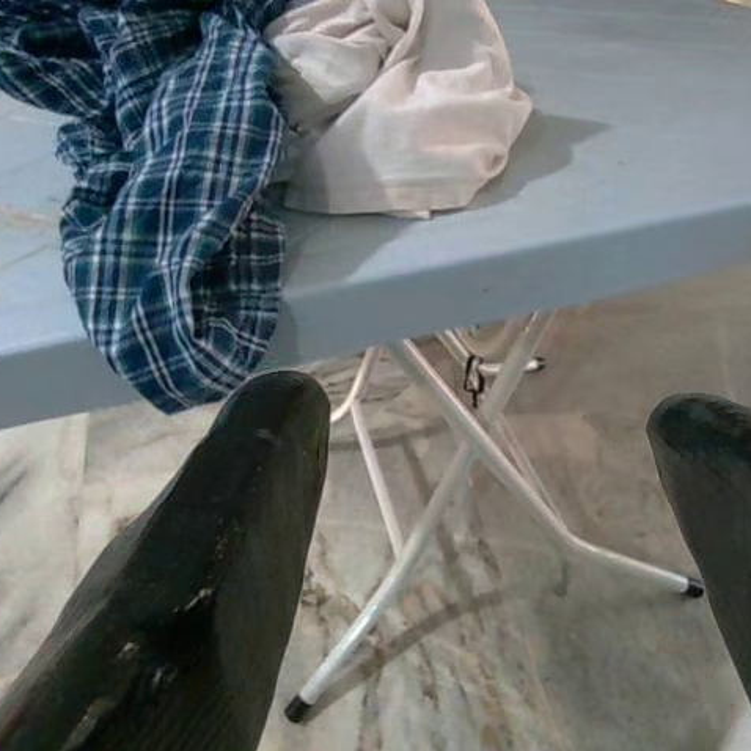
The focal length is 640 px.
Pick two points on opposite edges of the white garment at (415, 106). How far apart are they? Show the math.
Real size ≈ 14.3 cm
Edges: (286, 106), (530, 106)
Size in pixels = 530 − 286 = 244 px
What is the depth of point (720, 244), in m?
0.36
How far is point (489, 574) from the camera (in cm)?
101.9
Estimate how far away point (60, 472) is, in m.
1.21
